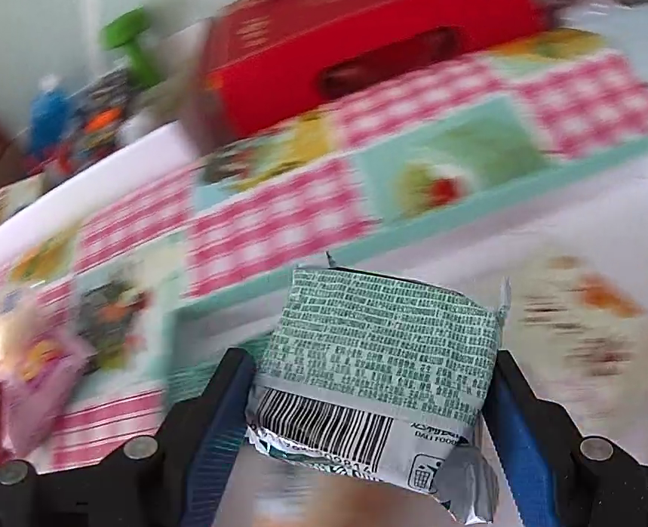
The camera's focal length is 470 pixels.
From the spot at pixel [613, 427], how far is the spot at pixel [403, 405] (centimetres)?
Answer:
about 11.3 centimetres
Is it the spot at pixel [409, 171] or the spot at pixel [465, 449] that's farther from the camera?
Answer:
the spot at pixel [409, 171]
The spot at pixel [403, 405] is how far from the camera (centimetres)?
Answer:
about 10.1 centimetres
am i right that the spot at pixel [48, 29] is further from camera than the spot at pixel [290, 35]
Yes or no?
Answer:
yes
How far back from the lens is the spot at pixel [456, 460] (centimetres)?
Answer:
about 9.6 centimetres
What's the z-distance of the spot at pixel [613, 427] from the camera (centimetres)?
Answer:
about 15.0 centimetres
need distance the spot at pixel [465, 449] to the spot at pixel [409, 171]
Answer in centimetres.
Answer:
about 21.7 centimetres
